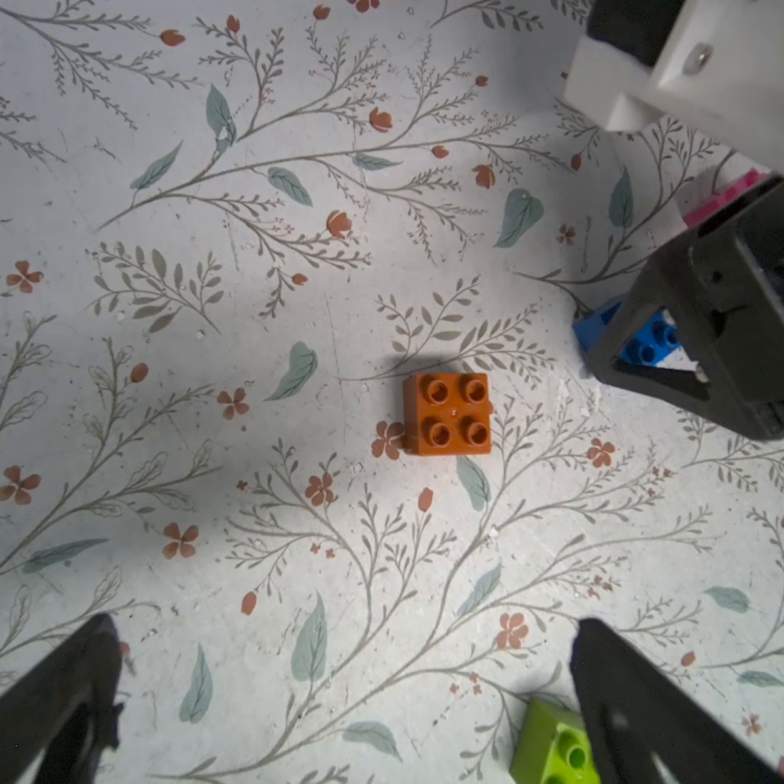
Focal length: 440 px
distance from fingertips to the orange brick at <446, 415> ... 10.0 centimeters.
